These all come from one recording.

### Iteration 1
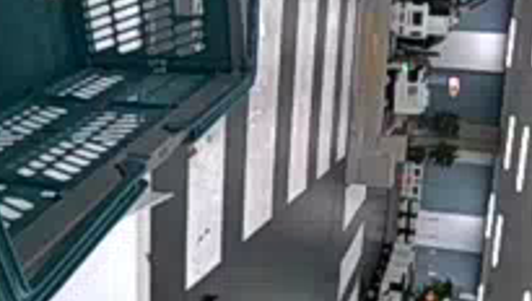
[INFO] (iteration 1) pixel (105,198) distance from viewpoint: 0.3 m
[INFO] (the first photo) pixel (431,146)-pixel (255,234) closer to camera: pixel (255,234)

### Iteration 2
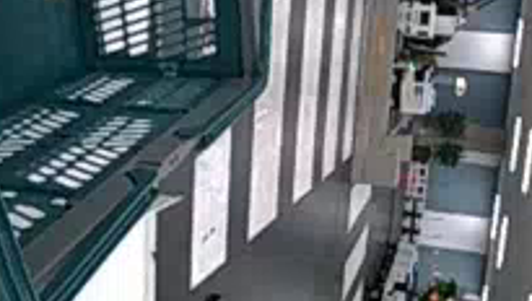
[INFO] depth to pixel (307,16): 4.0 m
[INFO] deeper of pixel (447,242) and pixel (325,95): pixel (447,242)
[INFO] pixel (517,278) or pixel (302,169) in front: pixel (302,169)
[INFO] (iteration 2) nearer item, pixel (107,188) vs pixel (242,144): pixel (107,188)
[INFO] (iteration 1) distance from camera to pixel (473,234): 14.0 m
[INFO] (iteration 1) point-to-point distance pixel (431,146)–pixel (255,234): 11.2 m
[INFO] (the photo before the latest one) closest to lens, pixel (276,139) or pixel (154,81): pixel (154,81)
